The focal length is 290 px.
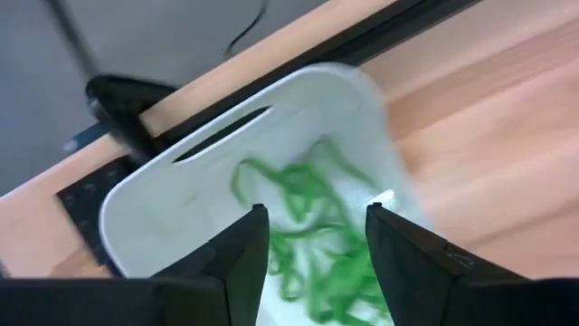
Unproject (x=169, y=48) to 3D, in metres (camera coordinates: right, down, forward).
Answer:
(-0.430, -0.414, 1.023)

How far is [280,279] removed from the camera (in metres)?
0.208

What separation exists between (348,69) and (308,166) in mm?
66

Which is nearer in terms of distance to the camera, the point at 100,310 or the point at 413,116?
the point at 100,310

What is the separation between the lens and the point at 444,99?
0.586 ft

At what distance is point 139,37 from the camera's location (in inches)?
40.81

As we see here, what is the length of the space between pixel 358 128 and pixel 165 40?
1053mm

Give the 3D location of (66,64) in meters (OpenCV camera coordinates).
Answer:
(-0.861, -0.387, 1.106)

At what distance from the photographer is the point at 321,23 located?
177mm

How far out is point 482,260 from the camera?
6.5cm

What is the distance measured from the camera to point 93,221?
202 mm

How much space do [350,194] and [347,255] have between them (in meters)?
0.041

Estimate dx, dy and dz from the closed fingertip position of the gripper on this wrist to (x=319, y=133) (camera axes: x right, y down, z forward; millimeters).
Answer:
(8, -40, 78)

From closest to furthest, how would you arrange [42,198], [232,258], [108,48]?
[232,258]
[42,198]
[108,48]

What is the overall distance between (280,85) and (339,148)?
84 mm

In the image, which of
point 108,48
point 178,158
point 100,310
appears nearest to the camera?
point 100,310

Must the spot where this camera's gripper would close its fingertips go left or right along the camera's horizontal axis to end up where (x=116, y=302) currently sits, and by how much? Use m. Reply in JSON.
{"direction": "left", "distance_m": 0.032}

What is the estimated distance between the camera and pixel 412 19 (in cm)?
16.4

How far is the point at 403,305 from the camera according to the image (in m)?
0.079

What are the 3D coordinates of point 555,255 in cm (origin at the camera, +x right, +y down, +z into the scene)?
(16.8, 5.7, 18.5)

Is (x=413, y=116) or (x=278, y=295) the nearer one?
(x=413, y=116)

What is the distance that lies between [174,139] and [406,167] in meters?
0.149

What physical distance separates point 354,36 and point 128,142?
0.144m

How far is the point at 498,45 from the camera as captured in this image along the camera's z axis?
169mm

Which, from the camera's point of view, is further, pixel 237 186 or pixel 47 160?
pixel 47 160

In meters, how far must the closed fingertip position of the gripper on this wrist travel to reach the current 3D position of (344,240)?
0.094

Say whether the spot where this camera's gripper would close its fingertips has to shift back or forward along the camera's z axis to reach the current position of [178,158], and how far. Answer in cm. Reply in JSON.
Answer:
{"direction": "forward", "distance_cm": 4.0}
